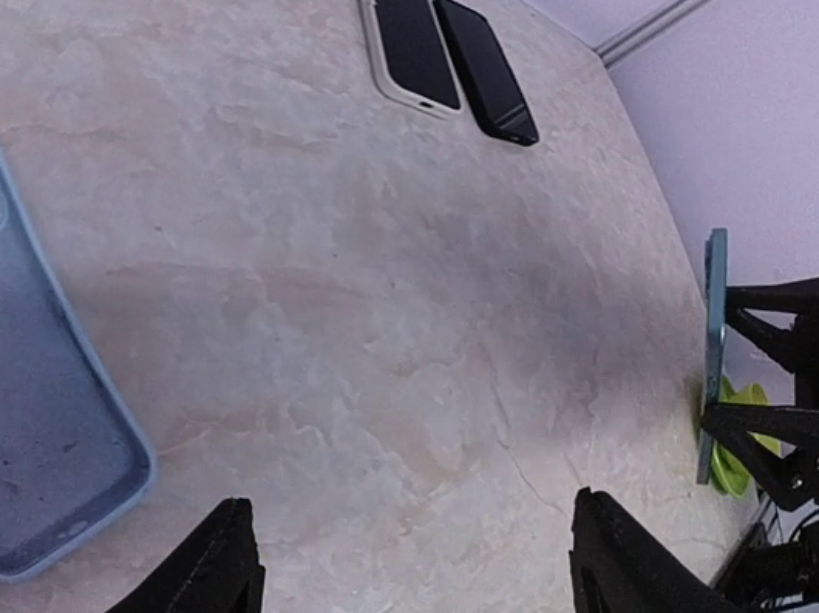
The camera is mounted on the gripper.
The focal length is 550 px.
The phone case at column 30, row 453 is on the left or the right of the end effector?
The side of the gripper that the phone case at column 30, row 453 is on is the left.

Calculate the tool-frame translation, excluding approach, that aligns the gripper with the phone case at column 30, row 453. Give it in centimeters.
In the gripper frame, pointing the fingers straight at the phone case at column 30, row 453 calls for a shift of 12.6 centimeters left and 3.4 centimeters down.

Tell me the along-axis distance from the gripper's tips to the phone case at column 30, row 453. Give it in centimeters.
The gripper's remaining advance to be level with the phone case at column 30, row 453 is 3.7 centimeters.

